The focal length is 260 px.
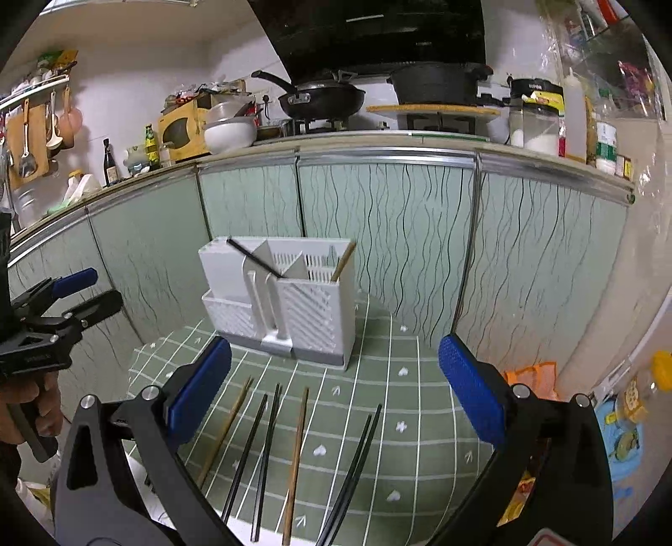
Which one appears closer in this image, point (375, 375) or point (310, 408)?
point (310, 408)

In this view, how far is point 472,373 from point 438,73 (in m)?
0.803

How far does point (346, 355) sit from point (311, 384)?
7.0cm

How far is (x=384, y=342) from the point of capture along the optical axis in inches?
16.96

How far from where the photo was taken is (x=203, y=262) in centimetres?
38.2

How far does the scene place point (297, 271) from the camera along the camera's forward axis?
1.220 feet

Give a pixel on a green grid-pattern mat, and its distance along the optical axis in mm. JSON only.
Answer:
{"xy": [403, 403], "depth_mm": 318}

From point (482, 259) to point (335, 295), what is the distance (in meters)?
0.409

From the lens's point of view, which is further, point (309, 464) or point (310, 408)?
point (310, 408)

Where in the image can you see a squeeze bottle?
[574,122]

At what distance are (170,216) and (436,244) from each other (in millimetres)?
847

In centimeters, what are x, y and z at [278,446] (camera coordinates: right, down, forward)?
(-7.1, 22.8, 26.9)

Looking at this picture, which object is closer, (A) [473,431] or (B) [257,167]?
(A) [473,431]

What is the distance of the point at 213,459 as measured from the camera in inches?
9.52

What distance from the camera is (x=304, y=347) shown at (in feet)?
1.221

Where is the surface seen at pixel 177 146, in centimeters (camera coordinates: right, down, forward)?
(-76.9, -60.2, 100.1)

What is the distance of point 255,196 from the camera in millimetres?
753

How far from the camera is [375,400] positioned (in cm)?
33.0

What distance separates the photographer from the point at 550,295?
47.2 centimetres
